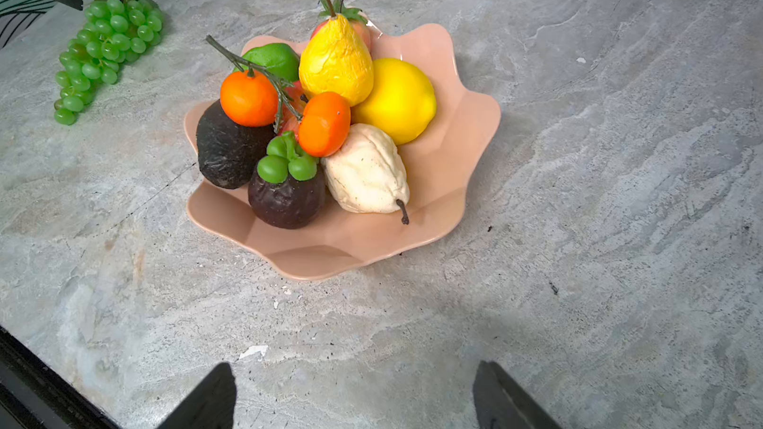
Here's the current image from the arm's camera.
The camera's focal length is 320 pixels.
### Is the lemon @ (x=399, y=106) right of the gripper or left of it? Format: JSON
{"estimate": "right"}

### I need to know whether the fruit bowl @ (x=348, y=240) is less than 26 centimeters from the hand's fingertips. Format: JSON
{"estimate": true}

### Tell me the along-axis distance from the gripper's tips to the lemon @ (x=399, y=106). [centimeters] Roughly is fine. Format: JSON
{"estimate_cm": 19}

